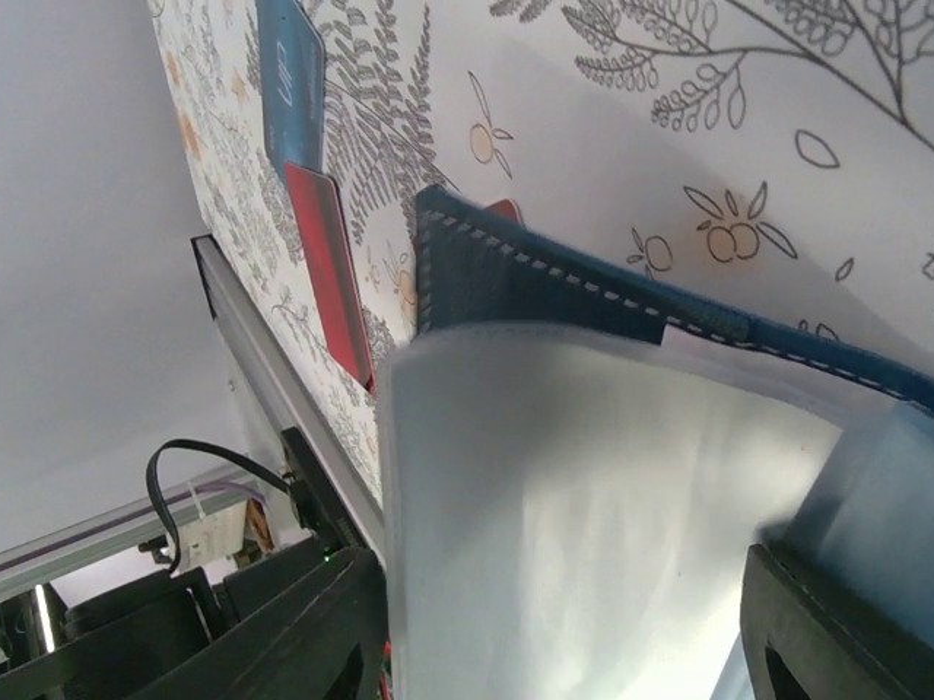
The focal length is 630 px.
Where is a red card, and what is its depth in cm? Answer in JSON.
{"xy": [313, 188], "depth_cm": 22.3}
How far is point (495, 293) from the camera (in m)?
0.100
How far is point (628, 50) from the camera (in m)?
0.090
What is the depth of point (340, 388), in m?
0.287
